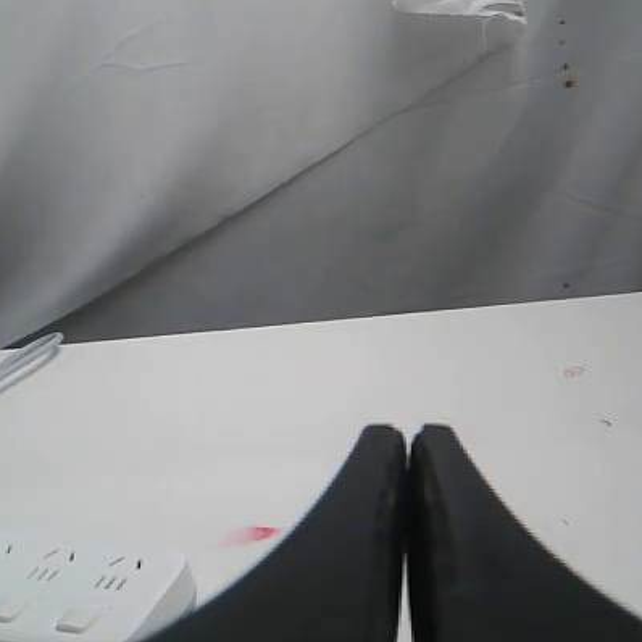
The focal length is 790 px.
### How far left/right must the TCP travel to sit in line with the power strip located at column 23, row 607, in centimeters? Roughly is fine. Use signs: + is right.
-18

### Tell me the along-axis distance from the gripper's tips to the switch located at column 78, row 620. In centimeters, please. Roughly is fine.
20

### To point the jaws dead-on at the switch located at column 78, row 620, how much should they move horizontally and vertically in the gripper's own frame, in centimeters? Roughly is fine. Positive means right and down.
-15, 20

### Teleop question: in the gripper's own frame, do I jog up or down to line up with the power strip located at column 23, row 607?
down

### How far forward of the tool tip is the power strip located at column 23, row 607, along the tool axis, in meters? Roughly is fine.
0.21

